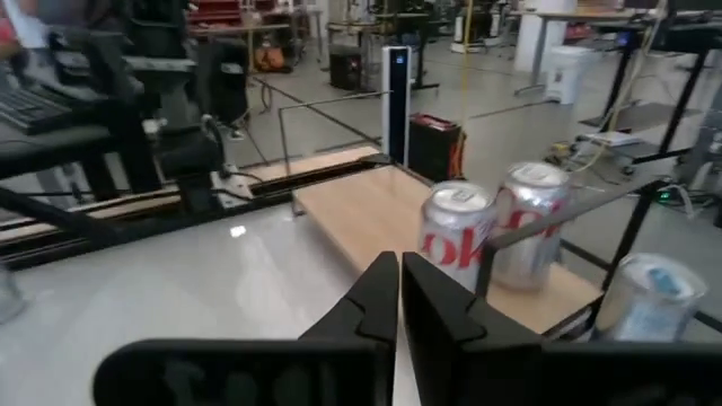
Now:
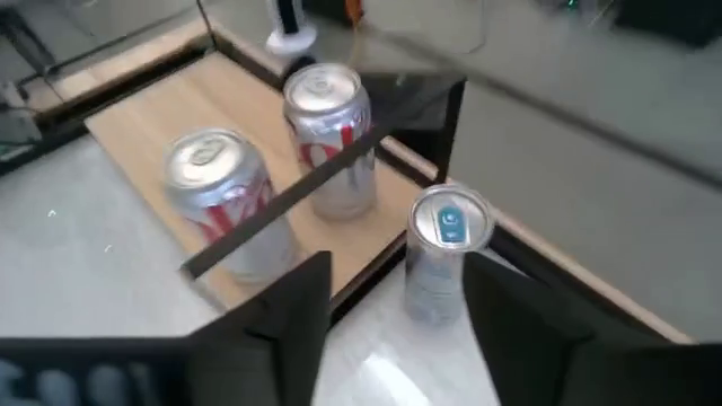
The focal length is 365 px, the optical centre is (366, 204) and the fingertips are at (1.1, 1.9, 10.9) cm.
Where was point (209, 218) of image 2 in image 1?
[459, 237]
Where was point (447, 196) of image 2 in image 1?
[653, 260]
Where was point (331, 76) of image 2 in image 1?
[542, 169]
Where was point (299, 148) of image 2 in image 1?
[509, 215]
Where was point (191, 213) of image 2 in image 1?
[441, 231]
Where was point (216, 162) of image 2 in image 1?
[470, 201]
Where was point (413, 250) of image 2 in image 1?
[618, 307]
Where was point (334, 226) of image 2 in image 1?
[509, 295]
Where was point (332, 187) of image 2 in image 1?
[513, 258]
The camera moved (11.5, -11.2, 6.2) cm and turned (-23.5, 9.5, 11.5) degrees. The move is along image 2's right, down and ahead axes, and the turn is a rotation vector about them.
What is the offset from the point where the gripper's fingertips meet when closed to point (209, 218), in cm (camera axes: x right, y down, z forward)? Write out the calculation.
Match in image 1: (459, 237)
Lens distortion: small
With the camera's turn undone = (459, 237) rotated by (23.5, -9.5, -11.5) degrees = (389, 71)
Disparity in x = 389 - 209 = 180 px
Pixels from centre = 389 - 366 = 23 px
Depth = (focal length * move right - pixels from centre * move ahead) / disparity = (365 * 11.5 - 23 * 6.2) / 180 = (4197.5 - 142.6) / 180 = 4054.9 / 180 = 22.5 cm
Right of the camera = (x - centre x) * depth / focal length = (209 - 366) * 22.5 / 365 = -9.7 cm
Down from the camera = (y - centre y) * depth / focal length = (218 - 204) * 22.5 / 365 = 0.9 cm
Offset = (right, down, depth) - fingertips = (-9.7, 0.9, 22.5) - (1.1, 1.9, 10.9) = (-10.8, -1.0, 11.6) cm
Between the fingers? no
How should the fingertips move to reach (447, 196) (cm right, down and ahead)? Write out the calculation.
Match in image 1: (653, 260)
Lens distortion: small
With the camera's turn undone = (653, 260) rotated by (23.5, -9.5, -11.5) degrees = (567, 60)
Disparity in y = 60 - 196 = -136 px
Pixels from centre = 60 - 204 = -144 px
Depth = (focal length * move down - pixels from centre * move ahead) / disparity = (365 * (-11.2) - (-144) * 6.2) / (-136) = (-4088 - (-892.8)) / (-136) = -3195.2 / (-136) = 23.5 cm
Right of the camera = (x - centre x) * depth / focal length = (447 - 366) * 23.5 / 365 = 5.2 cm
Down from the camera = (y - centre y) * depth / focal length = (196 - 204) * 23.5 / 365 = -0.5 cm
Offset = (right, down, depth) - fingertips = (5.2, -0.5, 23.5) - (1.1, 1.9, 10.9) = (4.1, -2.4, 12.6) cm
Between the fingers? no
